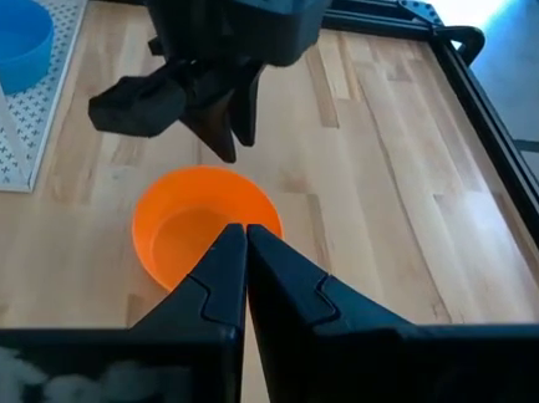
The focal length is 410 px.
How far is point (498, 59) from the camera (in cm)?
230.6
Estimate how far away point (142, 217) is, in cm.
33.6
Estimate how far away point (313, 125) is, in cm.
47.1
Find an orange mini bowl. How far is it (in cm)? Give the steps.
Location: (202, 222)
Endpoints: (135, 248), (259, 189)
Size in pixels = sqrt((259 - 135)**2 + (248 - 189)**2) = 137 px
Actual size ~ 11.7 cm
Distance = focal length * actual size / size in pixels = 410 * 11.7 / 137 = 35.0 cm
